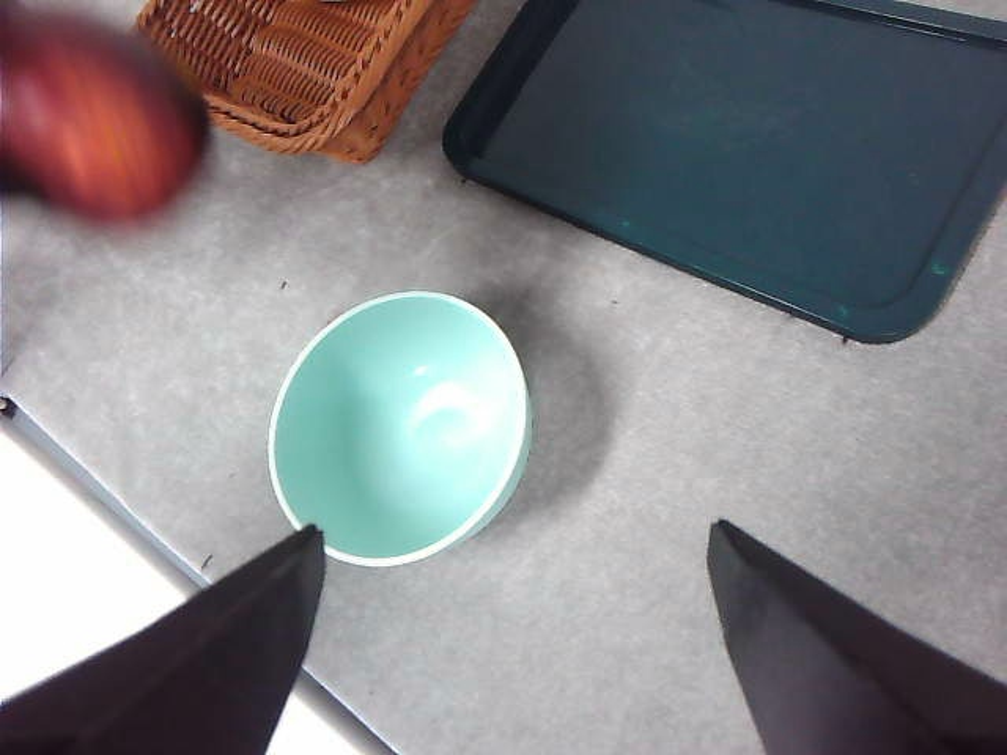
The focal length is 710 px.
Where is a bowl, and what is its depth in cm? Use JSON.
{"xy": [402, 427], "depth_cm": 34.0}
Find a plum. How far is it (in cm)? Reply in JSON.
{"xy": [87, 118], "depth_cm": 16.6}
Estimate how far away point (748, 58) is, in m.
0.361
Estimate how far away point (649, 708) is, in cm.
28.5
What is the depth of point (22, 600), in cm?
40.1
